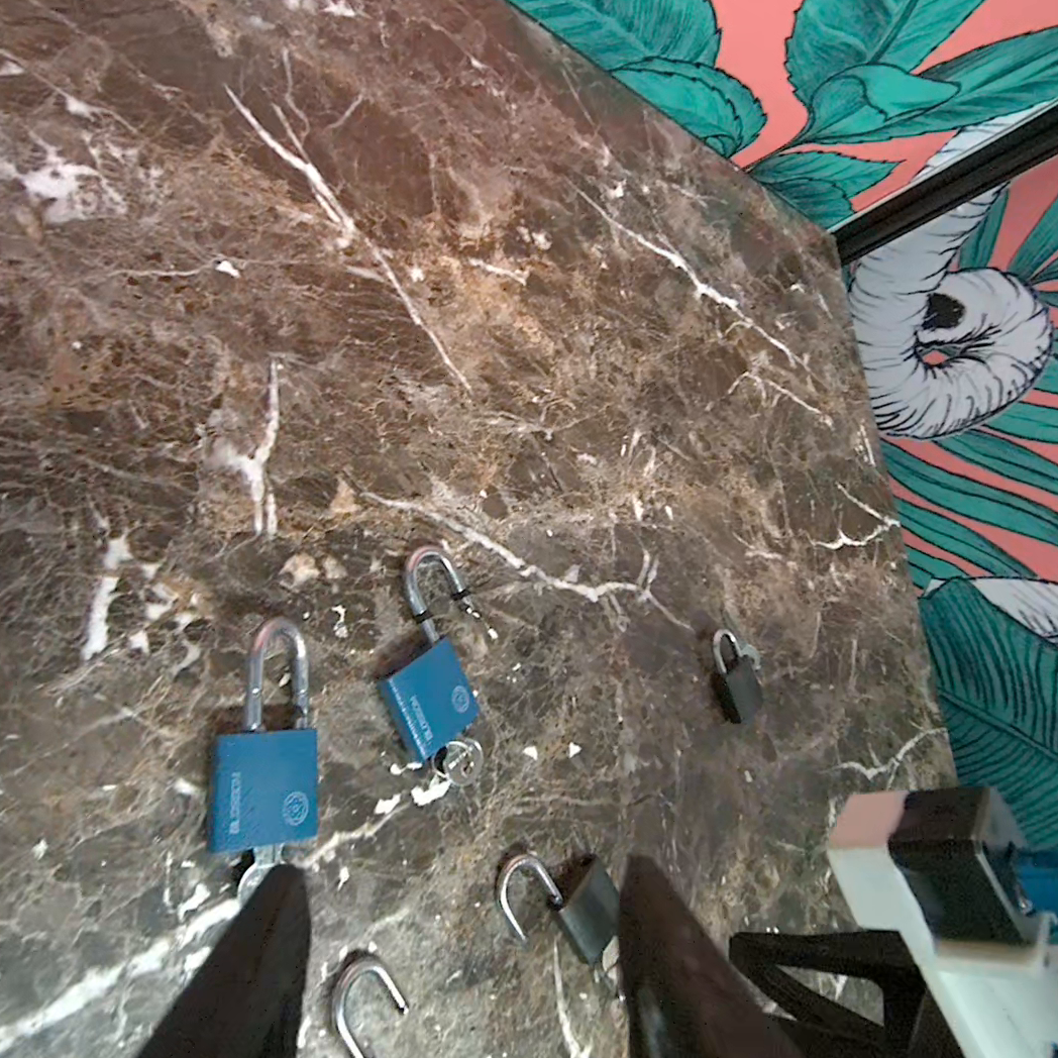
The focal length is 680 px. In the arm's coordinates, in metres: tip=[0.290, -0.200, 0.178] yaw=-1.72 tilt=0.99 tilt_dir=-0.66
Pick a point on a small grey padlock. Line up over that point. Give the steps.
Small grey padlock: pixel (591, 909)
Where the gripper would land: (134, 831)
Gap right in the picture ≈ 0.198 m
Gap up in the picture ≈ -0.039 m
Picture right, in the arm's axes = (cos(yaw), sin(yaw)) = (cos(-1.72), sin(-1.72)) = (-0.149, -0.989)
Picture up, in the arm's axes = (-sin(yaw), cos(yaw)) = (0.989, -0.149)
Move = gap right · picture right + gap up · picture up = 0.198 · (-0.149, -0.989) + (-0.039) · (0.989, -0.149) = (-0.068, -0.190) m
New position = tip + move = (0.290, -0.200) + (-0.068, -0.190) = (0.222, -0.390) m
Length of the move = √((-0.068)² + (-0.190)²) = 0.202 m
Lined up before the move (within 0.02 m)? 0.202 ≥ 0.02, so no
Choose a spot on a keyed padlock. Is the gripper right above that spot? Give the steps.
Keyed padlock: pixel (261, 765)
Where the gripper would land: (134, 831)
Gap right in the picture ≈ 0.035 m
Gap up in the picture ≈ 0.018 m
Picture right, in the arm's axes = (cos(yaw), sin(yaw)) = (cos(-1.72), sin(-1.72)) = (-0.149, -0.989)
Picture up, in the arm's axes = (-sin(yaw), cos(yaw)) = (0.989, -0.149)
Move = gap right · picture right + gap up · picture up = 0.035 · (-0.149, -0.989) + 0.018 · (0.989, -0.149) = (0.013, -0.037) m
New position = tip + move = (0.290, -0.200) + (0.013, -0.037) = (0.303, -0.237) m
Length of the move = √(0.013² + (-0.037)²) = 0.039 m
Lined up (within 0.02 m)? 0.039 ≥ 0.02, so no
